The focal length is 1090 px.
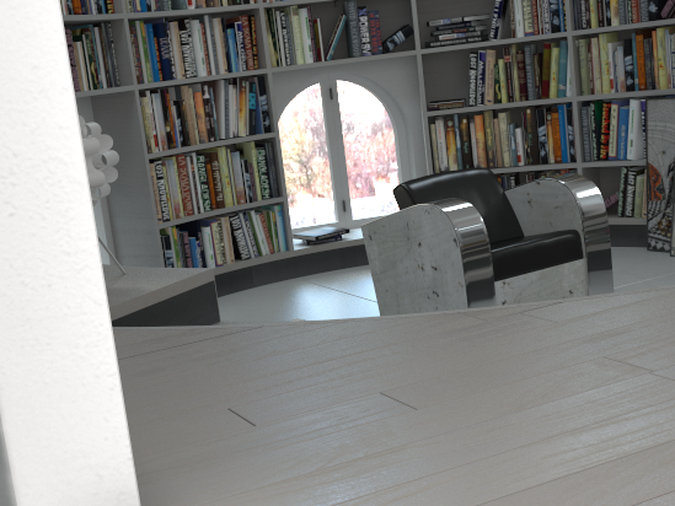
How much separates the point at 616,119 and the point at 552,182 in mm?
1732

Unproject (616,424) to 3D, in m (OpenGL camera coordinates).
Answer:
(0.43, -0.26, -1.67)

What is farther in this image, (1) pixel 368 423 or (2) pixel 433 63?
(2) pixel 433 63

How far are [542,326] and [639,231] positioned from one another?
14.2 feet

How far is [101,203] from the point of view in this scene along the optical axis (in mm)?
6139

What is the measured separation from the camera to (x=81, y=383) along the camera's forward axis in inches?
55.9

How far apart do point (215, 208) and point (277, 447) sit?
474cm

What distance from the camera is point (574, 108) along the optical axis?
646cm

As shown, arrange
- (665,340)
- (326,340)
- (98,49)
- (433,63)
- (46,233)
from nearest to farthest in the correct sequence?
(46,233)
(665,340)
(326,340)
(98,49)
(433,63)

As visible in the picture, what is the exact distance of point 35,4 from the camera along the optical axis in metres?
1.34

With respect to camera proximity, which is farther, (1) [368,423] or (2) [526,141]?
(2) [526,141]

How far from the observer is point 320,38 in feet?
21.7

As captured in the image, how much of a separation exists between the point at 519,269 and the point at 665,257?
1824 mm

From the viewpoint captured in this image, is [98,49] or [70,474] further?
[98,49]

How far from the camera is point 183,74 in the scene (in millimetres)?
6231

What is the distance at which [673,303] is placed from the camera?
2.33 m

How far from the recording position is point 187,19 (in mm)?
6257

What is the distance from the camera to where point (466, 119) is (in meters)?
6.72

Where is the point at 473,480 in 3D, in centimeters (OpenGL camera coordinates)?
(19, -32, -151)

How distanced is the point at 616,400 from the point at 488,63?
508 centimetres

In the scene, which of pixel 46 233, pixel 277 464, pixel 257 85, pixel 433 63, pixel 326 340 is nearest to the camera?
pixel 46 233

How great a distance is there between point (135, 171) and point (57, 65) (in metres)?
4.70

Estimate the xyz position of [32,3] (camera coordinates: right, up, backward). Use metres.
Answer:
(-0.38, 0.31, -1.34)
